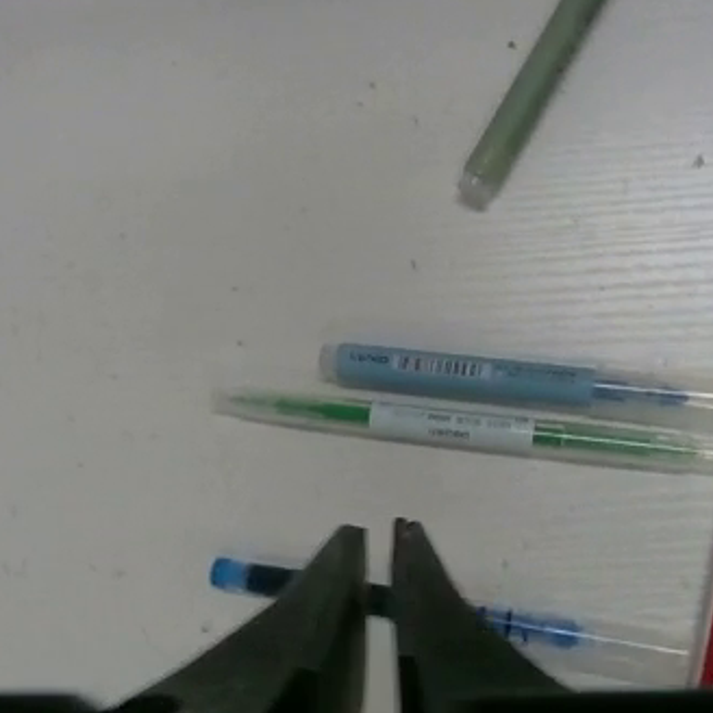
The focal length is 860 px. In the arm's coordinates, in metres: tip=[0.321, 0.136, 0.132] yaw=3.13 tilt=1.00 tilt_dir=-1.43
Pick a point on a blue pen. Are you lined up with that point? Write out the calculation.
Blue pen: at (670, 401)
Going straight down, the gripper lands at: (479, 534)
Gap right in the picture ≈ 0.055 m
Gap up in the picture ≈ 0.037 m
Picture right, in the arm's axes = (cos(yaw), sin(yaw)) = (cos(3.13), sin(3.13)) = (-1.000, 0.012)
Picture up, in the arm's axes = (-sin(yaw), cos(yaw)) = (-0.012, -1.000)
Move = gap right · picture right + gap up · picture up = 0.055 · (-1.000, 0.012) + 0.037 · (-0.012, -1.000) = (-0.055, -0.036) m
Goal = tip + move = (0.321, 0.136) + (-0.055, -0.036) = (0.266, 0.100) m
Distance to move = √((-0.055)² + (-0.036)²) = 0.066 m
Lined up (within 0.02 m)? 0.066 ≥ 0.02, so no
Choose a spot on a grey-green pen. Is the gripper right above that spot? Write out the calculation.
Grey-green pen: at (524, 103)
Going straight down, the gripper lands at: (479, 534)
Gap right in the picture ≈ 0.018 m
Gap up in the picture ≈ 0.124 m
Picture right, in the arm's axes = (cos(yaw), sin(yaw)) = (cos(3.13), sin(3.13)) = (-1.000, 0.012)
Picture up, in the arm's axes = (-sin(yaw), cos(yaw)) = (-0.012, -1.000)
Move = gap right · picture right + gap up · picture up = 0.018 · (-1.000, 0.012) + 0.124 · (-0.012, -1.000) = (-0.019, -0.124) m
Goal = tip + move = (0.321, 0.136) + (-0.019, -0.124) = (0.302, 0.012) m
Distance to move = √((-0.019)² + (-0.124)²) = 0.125 m
Lined up (within 0.02 m)? 0.125 ≥ 0.02, so no
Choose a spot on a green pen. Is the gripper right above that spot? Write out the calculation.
Green pen: at (374, 418)
Going straight down, the gripper lands at: (479, 534)
Gap right in the picture ≈ -0.029 m
Gap up in the picture ≈ 0.035 m
Picture right, in the arm's axes = (cos(yaw), sin(yaw)) = (cos(3.13), sin(3.13)) = (-1.000, 0.012)
Picture up, in the arm's axes = (-sin(yaw), cos(yaw)) = (-0.012, -1.000)
Move = gap right · picture right + gap up · picture up = -0.029 · (-1.000, 0.012) + 0.035 · (-0.012, -1.000) = (0.029, -0.035) m
Goal = tip + move = (0.321, 0.136) + (0.029, -0.035) = (0.350, 0.101) m
Distance to move = √(0.029² + (-0.035)²) = 0.045 m
Lined up (within 0.02 m)? 0.045 ≥ 0.02, so no
